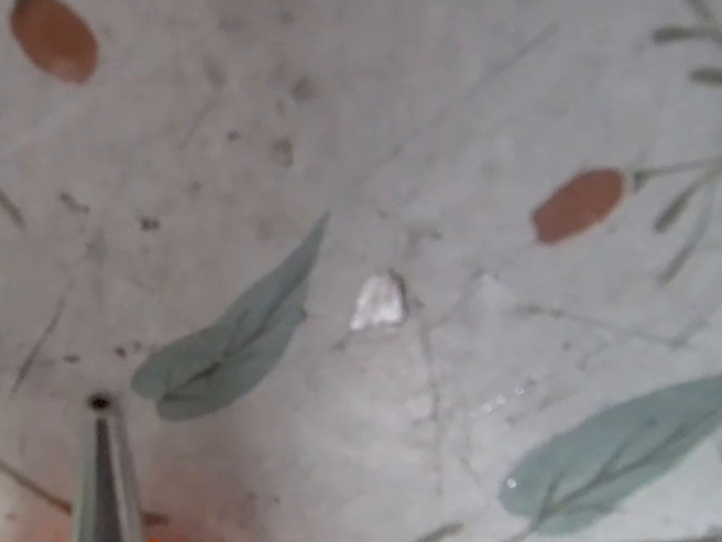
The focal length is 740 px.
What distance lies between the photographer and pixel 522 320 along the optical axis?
0.081m

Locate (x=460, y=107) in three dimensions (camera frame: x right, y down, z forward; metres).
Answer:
(0.008, -0.013, 0.071)

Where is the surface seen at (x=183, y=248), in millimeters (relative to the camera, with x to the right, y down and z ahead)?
(-18, -2, 71)

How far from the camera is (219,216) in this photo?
0.070 metres

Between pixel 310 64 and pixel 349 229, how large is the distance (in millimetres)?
15

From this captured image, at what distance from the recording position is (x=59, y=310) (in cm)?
7.1

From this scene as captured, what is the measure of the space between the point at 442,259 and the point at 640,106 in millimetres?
20

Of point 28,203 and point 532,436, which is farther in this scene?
point 532,436

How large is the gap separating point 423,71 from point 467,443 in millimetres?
39

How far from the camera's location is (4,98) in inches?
2.42

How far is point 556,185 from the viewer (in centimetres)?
7.5

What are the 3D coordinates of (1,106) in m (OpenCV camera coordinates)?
(-0.032, -0.014, 0.062)

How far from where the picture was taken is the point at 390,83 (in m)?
0.068

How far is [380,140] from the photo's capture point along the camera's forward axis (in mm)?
70

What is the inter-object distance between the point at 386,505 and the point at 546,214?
36 mm

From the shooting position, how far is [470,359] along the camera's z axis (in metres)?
0.082

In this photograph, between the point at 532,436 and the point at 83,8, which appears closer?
the point at 83,8

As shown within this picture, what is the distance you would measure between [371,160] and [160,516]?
4.6cm

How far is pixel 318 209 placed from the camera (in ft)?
0.236
